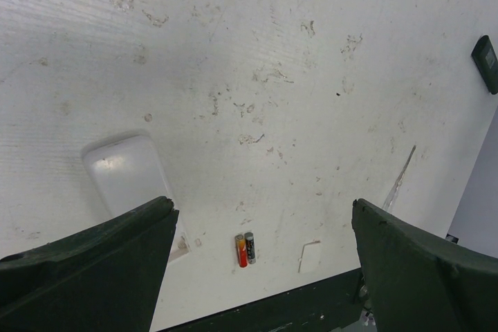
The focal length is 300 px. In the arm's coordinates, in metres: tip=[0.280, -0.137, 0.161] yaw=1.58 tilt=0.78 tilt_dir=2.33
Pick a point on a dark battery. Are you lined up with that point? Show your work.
Dark battery: pixel (250, 243)
Going straight down, the gripper lands at: (167, 135)
Offset right in the picture ≈ 0.080 m
Offset up in the picture ≈ -0.147 m
Picture right, in the arm's axes = (cos(yaw), sin(yaw)) = (cos(1.58), sin(1.58)) = (-0.009, 1.000)
Picture up, in the arm's axes = (-sin(yaw), cos(yaw)) = (-1.000, -0.009)
Move = offset right * picture right + offset up * picture up = 0.080 * (-0.009, 1.000) + (-0.147) * (-1.000, -0.009) = (0.146, 0.081) m
Target = tip + move = (0.280, -0.137) + (0.146, 0.081) = (0.426, -0.056) m
Distance to move = sqrt(0.146^2 + 0.081^2) = 0.167 m
Lined up (within 0.02 m)? 0.167 >= 0.02, so no
